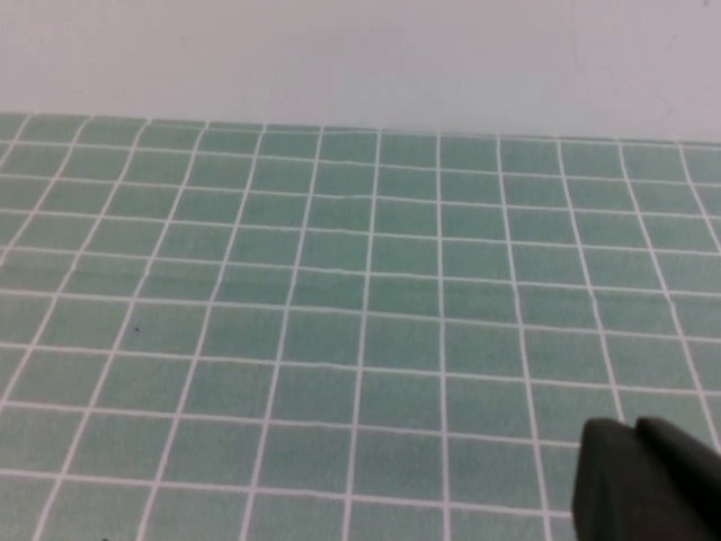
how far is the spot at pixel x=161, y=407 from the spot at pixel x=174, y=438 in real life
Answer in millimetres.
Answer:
22 mm.
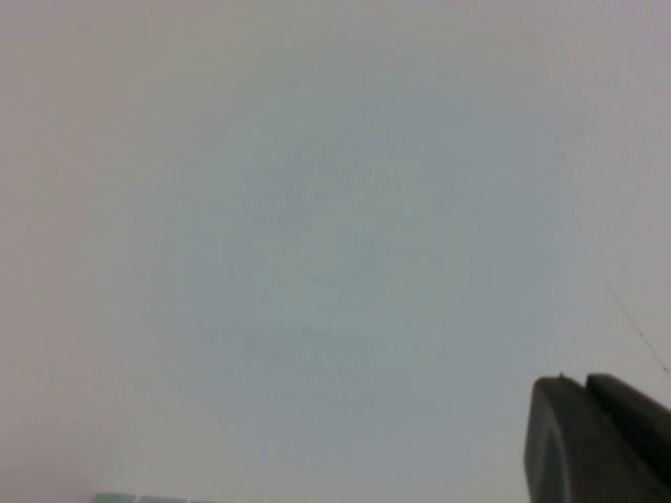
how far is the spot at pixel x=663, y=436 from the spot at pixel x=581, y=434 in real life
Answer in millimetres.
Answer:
11 mm.
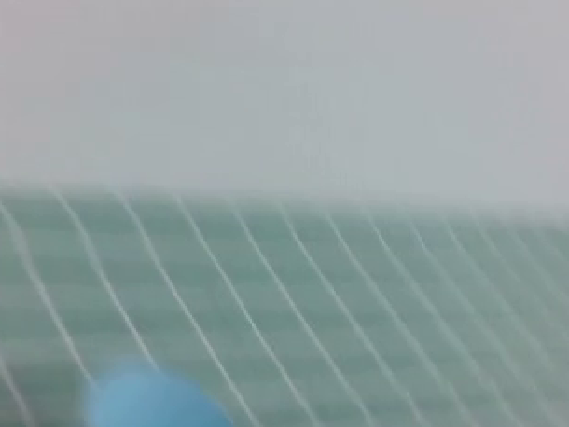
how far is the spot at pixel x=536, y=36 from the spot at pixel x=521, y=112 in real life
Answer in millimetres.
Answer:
74 mm.
